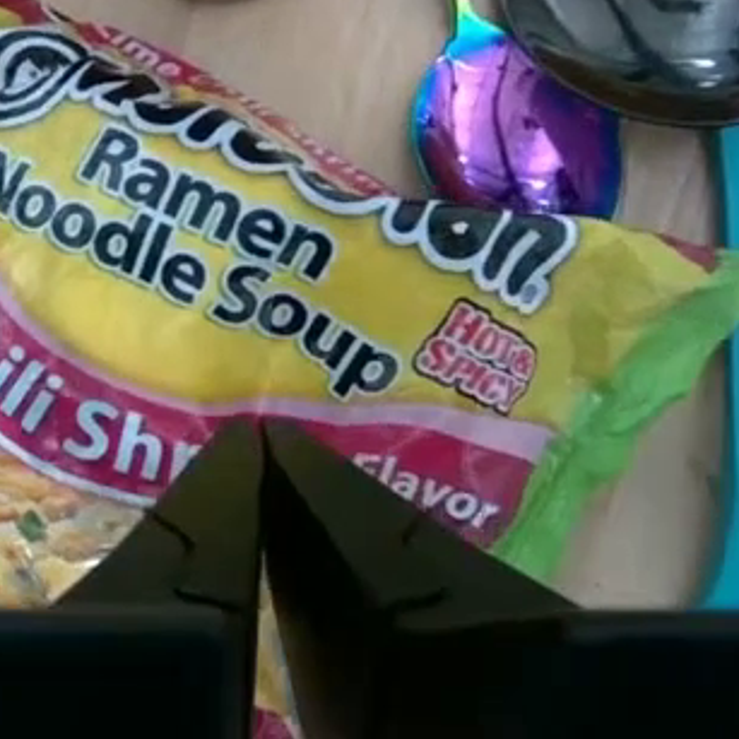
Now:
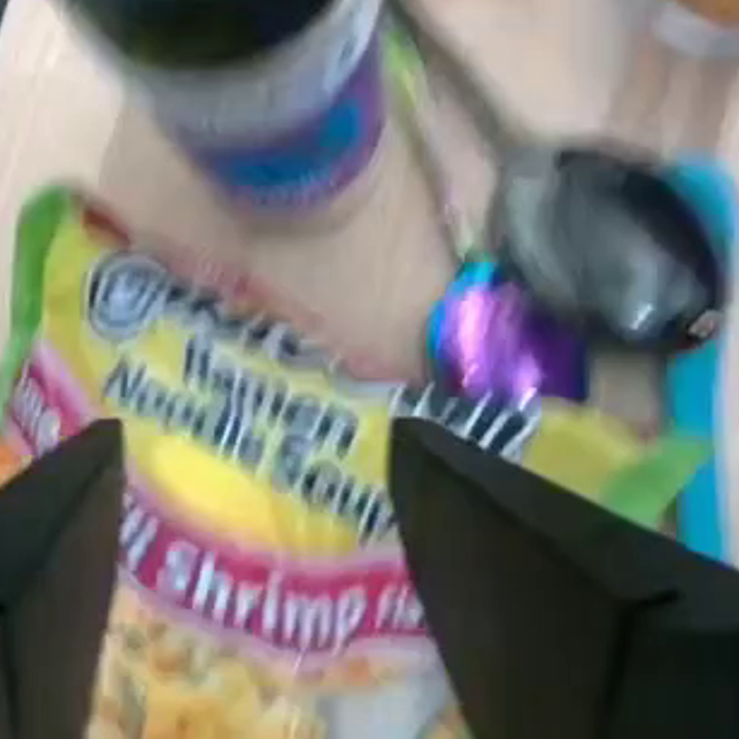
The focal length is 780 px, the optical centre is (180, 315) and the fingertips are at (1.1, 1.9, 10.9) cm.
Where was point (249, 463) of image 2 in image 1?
[181, 293]
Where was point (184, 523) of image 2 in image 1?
[92, 373]
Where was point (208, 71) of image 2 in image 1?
out of view
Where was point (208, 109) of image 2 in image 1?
out of view
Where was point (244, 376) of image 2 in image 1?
[179, 184]
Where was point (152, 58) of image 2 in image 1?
out of view
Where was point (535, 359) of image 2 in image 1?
[552, 148]
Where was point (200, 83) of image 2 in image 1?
out of view
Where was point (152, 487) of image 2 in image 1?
[48, 327]
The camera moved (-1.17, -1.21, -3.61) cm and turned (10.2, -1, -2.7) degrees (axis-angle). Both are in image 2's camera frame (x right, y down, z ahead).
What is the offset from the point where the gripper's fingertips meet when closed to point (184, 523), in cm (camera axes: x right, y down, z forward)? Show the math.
Match in image 1: (92, 373)
Lens distortion: small
Corrected for the turn = (92, 373) rotated by (-10.2, 1, 2.7) degrees = (97, 512)
Parallax in x = 97 − 184 = -87 px
Pixels from centre = 97 − 180 = -83 px
Depth = (focal length × move right − pixels from centre × move ahead) / parallax = (780 × (-1.17) − (-83) × (-3.61)) / (-87) = (-912.6 − 299.63) / (-87) = -1212.23 / (-87) = 13.9 cm
Right of the camera = (x − centre x) × depth / focal length = (184 − 180) × 13.9 / 780 = 0.1 cm
Down from the camera = (y − centre y) × depth / focal length = (523 − 315) × 13.9 / 780 = 3.7 cm
Offset = (right, down, depth) − fingertips = (0.1, 3.7, 13.9) − (1.1, 1.9, 10.9) = (-1.0, 1.8, 3.0) cm
Would the fingertips close on that exact spot? no
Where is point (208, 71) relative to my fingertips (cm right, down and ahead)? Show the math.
Match in image 1: out of view, so can't triangulate
Depth by eye ≈ 10.2 cm
Right of the camera = (x − centre x) × depth / focal length = (208 − 180) × 10.2 / 780 = 0.4 cm
Down from the camera = (y − centre y) × depth / focal length = (71 − 315) × 10.2 / 780 = -3.2 cm
Offset = (right, down, depth) − fingertips = (0.4, -3.2, 10.2) − (1.1, 1.9, 10.9) = (-0.7, -5.1, -0.7) cm
Would the fingertips close on that exact spot? no
